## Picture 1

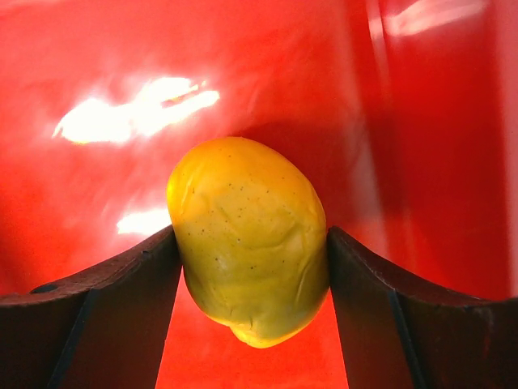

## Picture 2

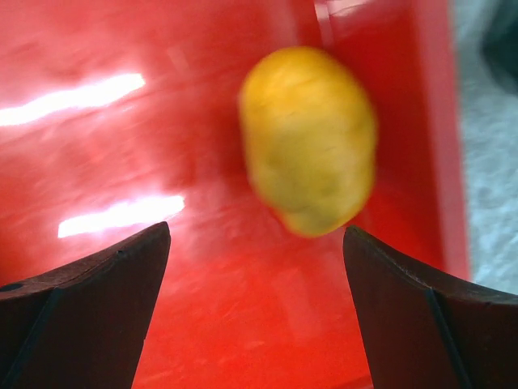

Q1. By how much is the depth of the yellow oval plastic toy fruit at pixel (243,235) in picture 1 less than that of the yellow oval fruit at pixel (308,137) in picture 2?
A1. 2.4 cm

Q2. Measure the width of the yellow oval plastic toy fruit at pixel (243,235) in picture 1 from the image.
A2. 5.7 cm

